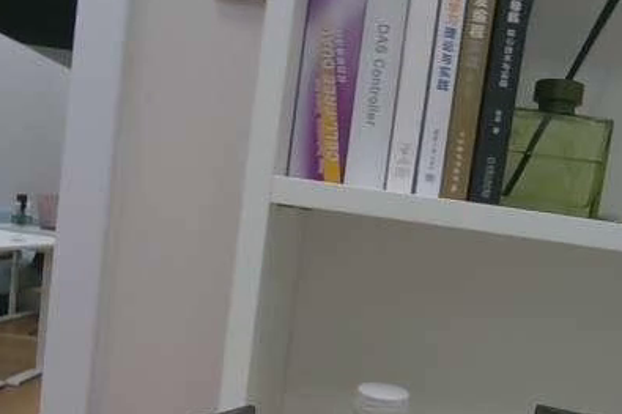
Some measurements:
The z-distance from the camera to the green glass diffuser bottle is 449 millimetres.
